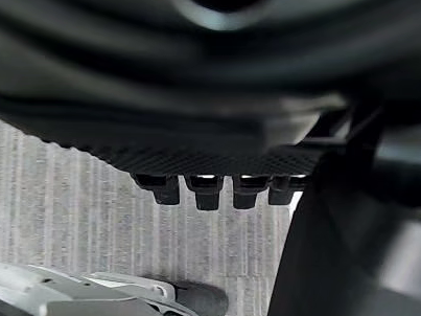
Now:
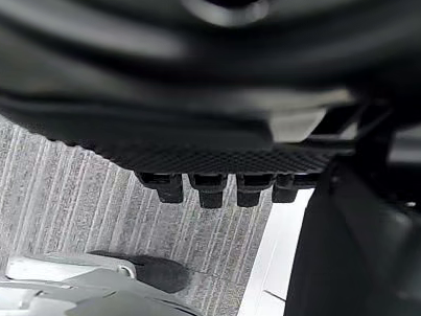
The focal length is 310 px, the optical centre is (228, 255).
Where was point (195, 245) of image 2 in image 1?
[229, 252]
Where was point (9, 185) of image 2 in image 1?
[52, 249]
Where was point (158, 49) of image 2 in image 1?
moved
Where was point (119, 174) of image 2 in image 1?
[142, 209]
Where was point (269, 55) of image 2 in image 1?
on the gripper
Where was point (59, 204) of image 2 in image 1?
[98, 252]
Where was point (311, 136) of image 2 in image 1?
on the gripper
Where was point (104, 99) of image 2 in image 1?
on the gripper
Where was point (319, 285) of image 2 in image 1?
on the gripper
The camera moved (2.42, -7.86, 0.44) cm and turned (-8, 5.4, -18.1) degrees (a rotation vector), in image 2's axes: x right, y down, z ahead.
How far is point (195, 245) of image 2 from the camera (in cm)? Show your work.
Same point in image 1: (229, 252)
Lens distortion: small
Without the rotation = (229, 252) rotated by (8, -5.4, 18.1) degrees = (208, 205)
Shift in y = 205 − 245 = -40 px
Pixels from centre = 205 − 255 = -50 px
Depth = (focal length × move down − pixels from centre × move ahead) / shift = (310 × (-7.86) − (-50) × 0.44) / (-40) = (-2436.6 − (-22)) / (-40) = -2414.6 / (-40) = 60.4 cm
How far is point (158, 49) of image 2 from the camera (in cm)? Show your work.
Same point in image 1: it moved, so can't triangulate
Estimated depth ≈ 4.2 cm
